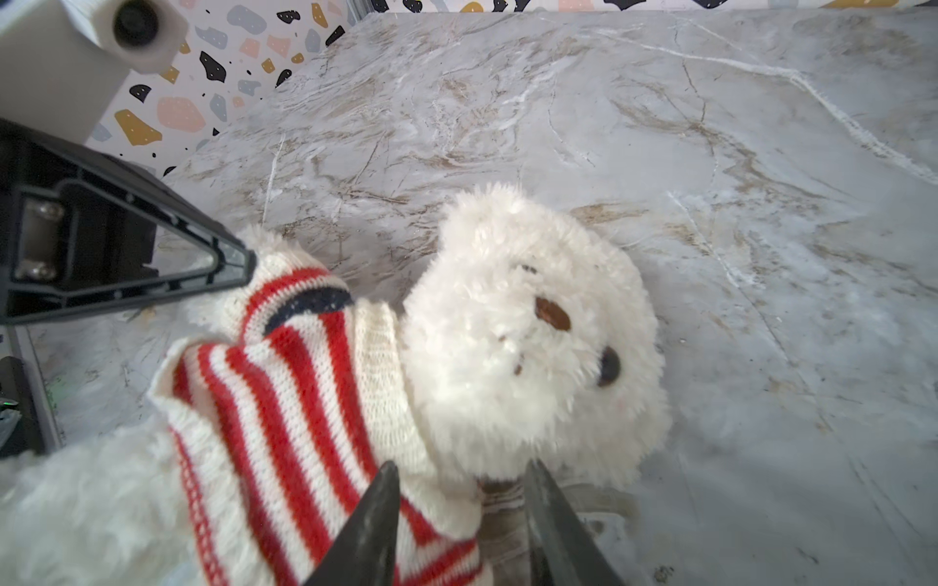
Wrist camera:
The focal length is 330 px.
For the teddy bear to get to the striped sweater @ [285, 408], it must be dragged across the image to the left.
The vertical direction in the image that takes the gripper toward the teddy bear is up.
